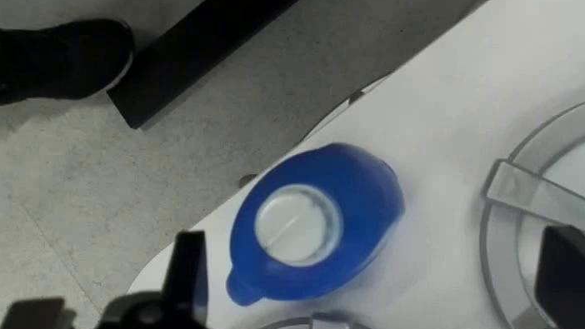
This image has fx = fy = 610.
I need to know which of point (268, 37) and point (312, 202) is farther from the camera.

point (268, 37)

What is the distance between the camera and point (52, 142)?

82.1 cm

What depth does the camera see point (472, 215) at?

28.3 cm

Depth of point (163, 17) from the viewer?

82.3 cm

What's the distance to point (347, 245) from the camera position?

20.2 cm

